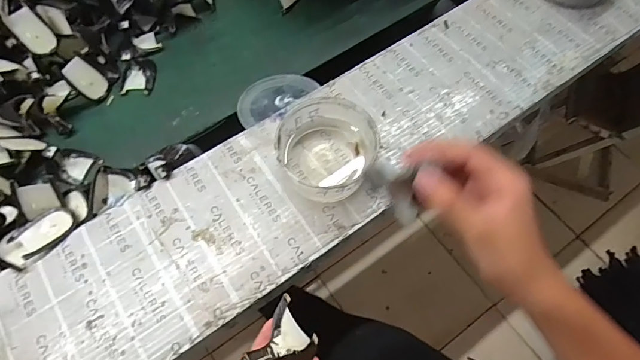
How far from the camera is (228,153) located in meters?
0.50

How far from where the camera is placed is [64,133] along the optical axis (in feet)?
1.75

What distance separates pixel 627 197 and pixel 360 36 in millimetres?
1437

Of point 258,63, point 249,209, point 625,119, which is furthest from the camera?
point 625,119

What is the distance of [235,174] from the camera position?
0.49m

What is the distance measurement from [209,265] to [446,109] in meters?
0.37

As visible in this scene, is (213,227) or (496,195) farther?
(213,227)

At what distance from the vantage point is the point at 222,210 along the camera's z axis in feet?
1.55

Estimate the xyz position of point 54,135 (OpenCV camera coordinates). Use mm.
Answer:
(-370, -62, 538)

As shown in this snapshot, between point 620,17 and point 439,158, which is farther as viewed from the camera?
point 620,17

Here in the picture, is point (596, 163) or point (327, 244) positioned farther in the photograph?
point (596, 163)

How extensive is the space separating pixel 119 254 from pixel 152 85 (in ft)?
0.85

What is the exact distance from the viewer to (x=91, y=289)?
17.05 inches

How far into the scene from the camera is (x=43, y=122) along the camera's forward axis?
1.742ft

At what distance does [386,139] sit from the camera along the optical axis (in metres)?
0.51

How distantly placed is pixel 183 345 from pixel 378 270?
911mm

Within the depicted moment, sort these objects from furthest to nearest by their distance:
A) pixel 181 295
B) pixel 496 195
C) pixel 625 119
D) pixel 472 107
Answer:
pixel 625 119, pixel 472 107, pixel 181 295, pixel 496 195

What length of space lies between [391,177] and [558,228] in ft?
4.28

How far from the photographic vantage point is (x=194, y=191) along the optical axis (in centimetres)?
48.2

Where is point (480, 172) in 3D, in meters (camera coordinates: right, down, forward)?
(0.126, -0.006, 0.304)

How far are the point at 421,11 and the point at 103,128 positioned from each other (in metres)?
0.53

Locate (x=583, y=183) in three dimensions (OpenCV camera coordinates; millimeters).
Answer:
(966, 12, 1420)

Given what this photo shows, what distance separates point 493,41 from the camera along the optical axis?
1.920 ft
